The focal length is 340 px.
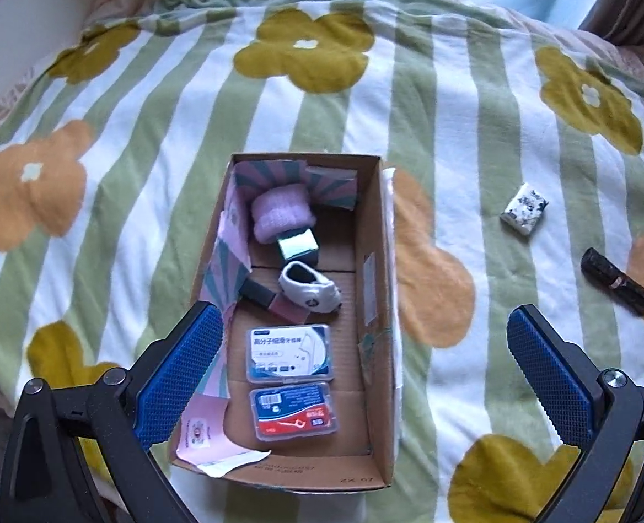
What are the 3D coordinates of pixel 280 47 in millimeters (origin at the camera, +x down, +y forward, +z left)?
(-376, 519, 86)

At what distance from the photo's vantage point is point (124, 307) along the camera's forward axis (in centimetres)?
37.5

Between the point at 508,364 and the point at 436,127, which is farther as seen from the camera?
the point at 436,127

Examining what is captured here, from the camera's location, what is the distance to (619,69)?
0.46 metres

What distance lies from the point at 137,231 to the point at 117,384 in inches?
15.40

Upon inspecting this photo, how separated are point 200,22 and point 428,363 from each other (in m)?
0.79

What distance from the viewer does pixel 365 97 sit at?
465mm

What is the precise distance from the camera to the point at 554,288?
364mm

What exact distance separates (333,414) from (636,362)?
0.41 m

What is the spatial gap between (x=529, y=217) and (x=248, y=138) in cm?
39.9

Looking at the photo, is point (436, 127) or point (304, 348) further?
point (436, 127)

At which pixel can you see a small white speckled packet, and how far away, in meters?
(525, 209), 0.385 meters

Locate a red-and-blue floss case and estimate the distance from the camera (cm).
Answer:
(293, 411), 30.0 cm

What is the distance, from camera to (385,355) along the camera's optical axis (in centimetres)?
25.3

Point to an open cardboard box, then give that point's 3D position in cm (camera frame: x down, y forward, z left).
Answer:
(377, 258), at (-0.2, 30.3, -5.0)

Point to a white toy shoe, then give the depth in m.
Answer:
[311,291], 0.348 m

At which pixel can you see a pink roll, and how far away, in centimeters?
[281, 209], 36.8 centimeters

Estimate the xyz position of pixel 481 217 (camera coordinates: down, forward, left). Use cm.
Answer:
(-5.5, 40.9, -20.9)

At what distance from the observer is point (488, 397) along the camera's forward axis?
322mm

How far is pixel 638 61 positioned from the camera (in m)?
0.48

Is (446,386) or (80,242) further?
(80,242)

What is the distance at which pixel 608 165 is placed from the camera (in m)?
0.38

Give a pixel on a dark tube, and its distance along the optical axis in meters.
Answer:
(617, 281), 0.336 meters
